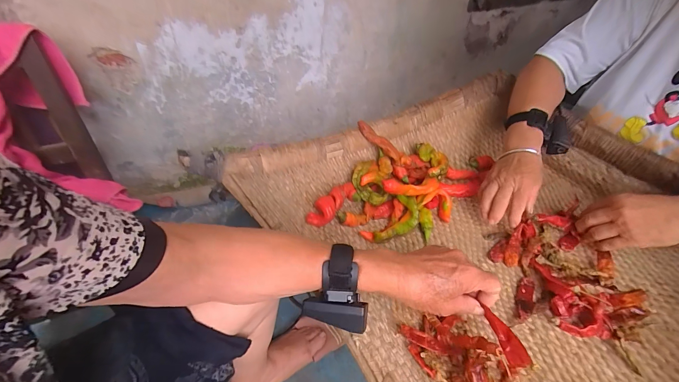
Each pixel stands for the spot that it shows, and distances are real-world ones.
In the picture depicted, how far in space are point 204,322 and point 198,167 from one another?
0.758ft

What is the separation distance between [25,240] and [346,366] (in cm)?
65.0

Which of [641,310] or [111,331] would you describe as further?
[641,310]

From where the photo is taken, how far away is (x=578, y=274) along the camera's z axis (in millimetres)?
428

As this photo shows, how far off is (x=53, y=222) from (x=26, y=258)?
22 mm

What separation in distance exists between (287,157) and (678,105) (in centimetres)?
61.5

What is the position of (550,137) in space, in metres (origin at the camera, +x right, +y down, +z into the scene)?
(0.366, -0.093, 0.516)

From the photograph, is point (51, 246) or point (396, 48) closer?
point (51, 246)

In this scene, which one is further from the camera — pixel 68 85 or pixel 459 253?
pixel 68 85

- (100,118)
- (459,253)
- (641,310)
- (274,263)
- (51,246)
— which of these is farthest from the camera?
(100,118)

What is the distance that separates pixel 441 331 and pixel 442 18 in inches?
38.56

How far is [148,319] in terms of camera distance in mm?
311

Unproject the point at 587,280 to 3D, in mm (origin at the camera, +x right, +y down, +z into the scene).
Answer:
(354, 127, 424)

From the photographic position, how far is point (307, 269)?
29.5 centimetres

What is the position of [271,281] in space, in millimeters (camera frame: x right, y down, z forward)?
(-66, 88, 289)

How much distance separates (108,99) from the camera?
0.68m

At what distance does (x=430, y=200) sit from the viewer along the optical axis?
1.658 ft

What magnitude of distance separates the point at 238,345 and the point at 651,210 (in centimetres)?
54.5

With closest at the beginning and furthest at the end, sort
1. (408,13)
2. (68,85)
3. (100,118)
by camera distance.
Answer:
(68,85)
(100,118)
(408,13)

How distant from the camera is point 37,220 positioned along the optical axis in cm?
17.1

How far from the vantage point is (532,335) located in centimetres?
37.2

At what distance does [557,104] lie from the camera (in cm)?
54.9

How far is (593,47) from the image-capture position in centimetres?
51.0
